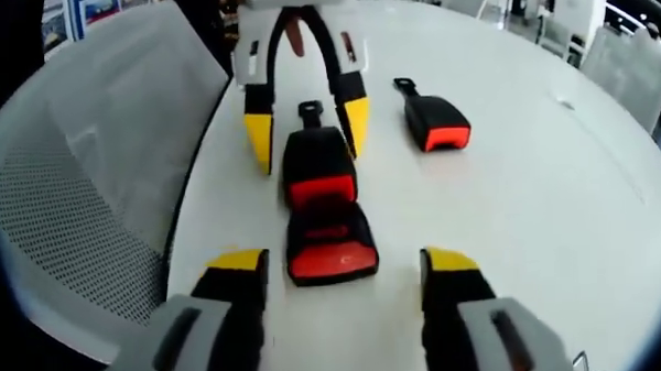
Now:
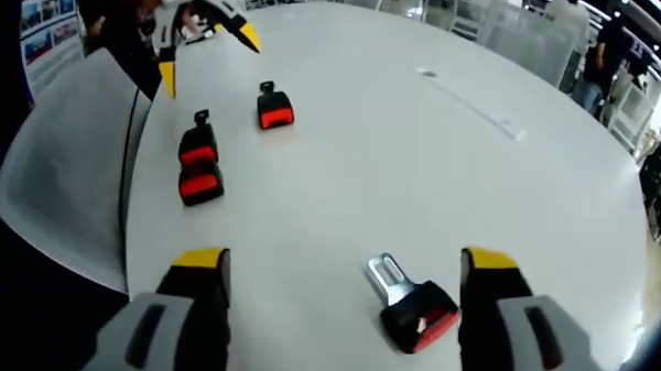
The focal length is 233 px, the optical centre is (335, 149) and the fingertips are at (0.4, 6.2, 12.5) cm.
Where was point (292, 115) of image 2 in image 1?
[467, 136]
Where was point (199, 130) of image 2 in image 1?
[318, 136]
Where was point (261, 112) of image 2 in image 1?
[424, 125]
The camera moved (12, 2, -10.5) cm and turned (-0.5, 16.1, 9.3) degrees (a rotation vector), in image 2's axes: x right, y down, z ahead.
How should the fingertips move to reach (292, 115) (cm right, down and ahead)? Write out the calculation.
In image 1: (467, 136)
Lens distortion: too large to triangulate
Depth by eye ≈ 31.8 cm
Right of the camera ≈ -5.9 cm
Down from the camera ≈ -4.8 cm
From the fingertips = (right, down, depth) - fingertips = (-5.9, -4.8, 31.8) - (0.4, 6.2, 12.5) = (-6.3, -11.0, 19.3) cm
Is that point where the fingertips would close? no
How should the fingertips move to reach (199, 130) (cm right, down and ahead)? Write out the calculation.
In image 1: (318, 136)
Lens distortion: too large to triangulate
Depth by eye ≈ 27.5 cm
Right of the camera ≈ -18.2 cm
Down from the camera ≈ -2.5 cm
From the fingertips = (right, down, depth) - fingertips = (-18.2, -2.5, 27.5) - (0.4, 6.2, 12.5) = (-18.6, -8.7, 15.0) cm
Is that point where the fingertips would close? no
